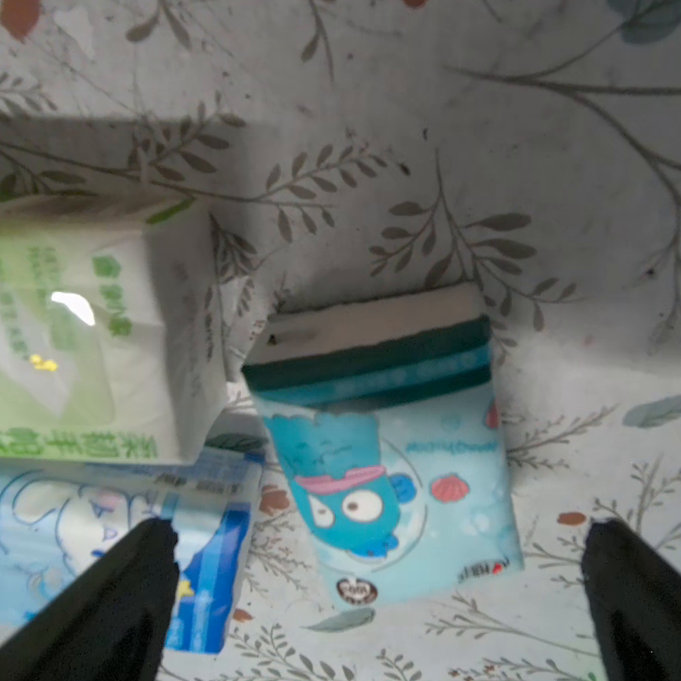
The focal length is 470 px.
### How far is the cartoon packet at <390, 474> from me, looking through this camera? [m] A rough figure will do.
0.11 meters, roughly.

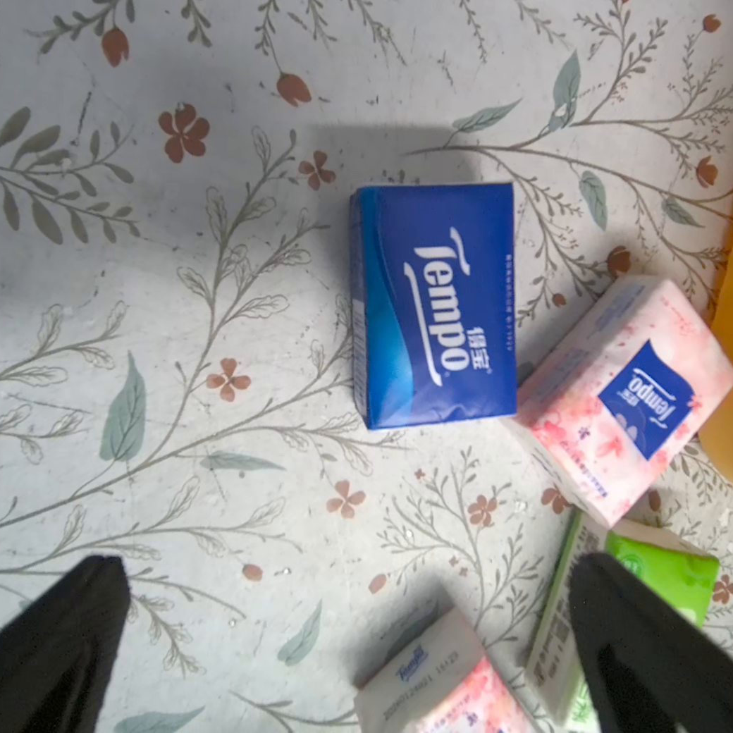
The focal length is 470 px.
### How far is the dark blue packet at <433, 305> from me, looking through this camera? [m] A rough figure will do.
0.15 meters, roughly.

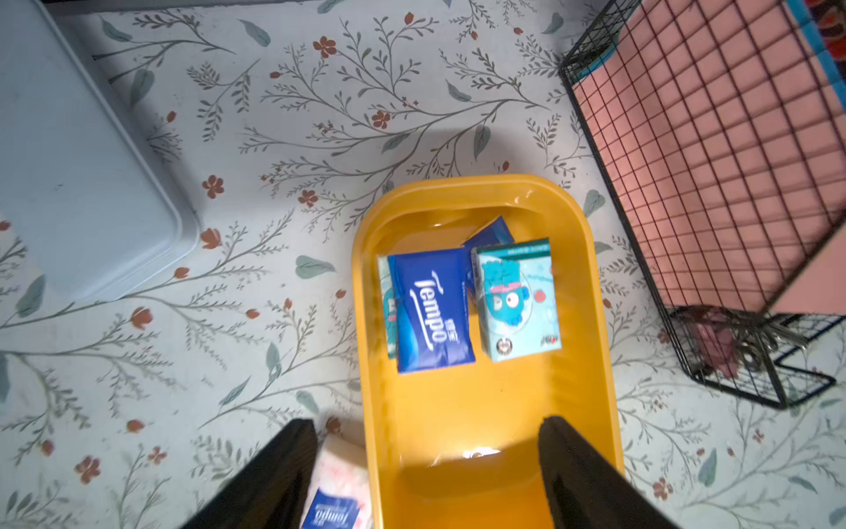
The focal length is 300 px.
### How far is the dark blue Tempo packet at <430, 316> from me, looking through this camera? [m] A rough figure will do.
0.18 meters, roughly.

